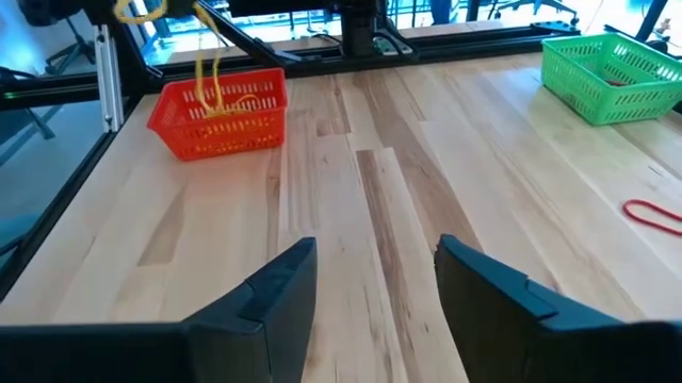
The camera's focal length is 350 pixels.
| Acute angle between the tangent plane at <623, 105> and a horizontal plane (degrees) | 82 deg |
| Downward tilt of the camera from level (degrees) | 42 deg |
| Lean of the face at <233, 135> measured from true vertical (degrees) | 7 deg |
